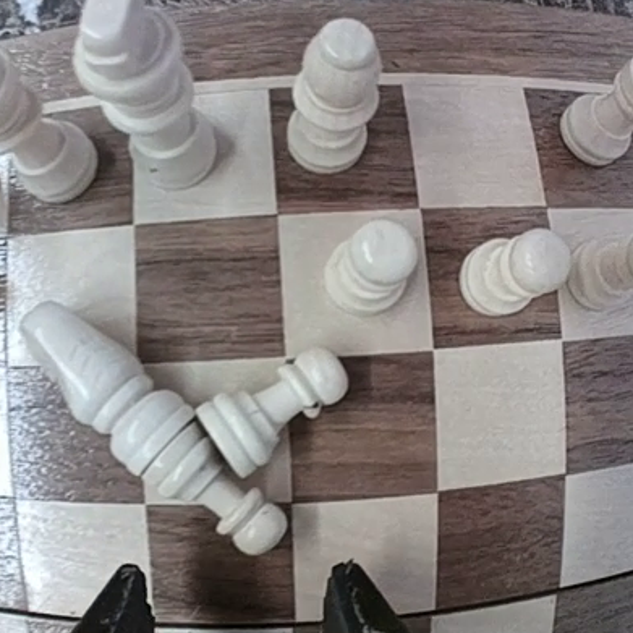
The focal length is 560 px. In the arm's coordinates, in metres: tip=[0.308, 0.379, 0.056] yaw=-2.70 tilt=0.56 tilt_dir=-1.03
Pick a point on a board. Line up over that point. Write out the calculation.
Board: at (504, 462)
Spot straight below the gripper: (241, 565)
Error right in the picture ≈ 0.056 m
Error up in the picture ≈ 0.020 m
Picture right, in the arm's axes = (cos(yaw), sin(yaw)) = (cos(-2.70), sin(-2.70)) = (-0.904, -0.427)
Picture up, in the arm's axes = (-sin(yaw), cos(yaw)) = (0.427, -0.904)
Move = error right × picture right + error up × picture up = 0.056 × (-0.904, -0.427) + 0.020 × (0.427, -0.904) = (-0.042, -0.042) m
Goal = tip + move = (0.308, 0.379) + (-0.042, -0.042) = (0.266, 0.337) m
Length of the move = √((-0.042)² + (-0.042)²) = 0.059 m
Lined up before moving (within 0.02 m)? 0.059 ≥ 0.02, so no
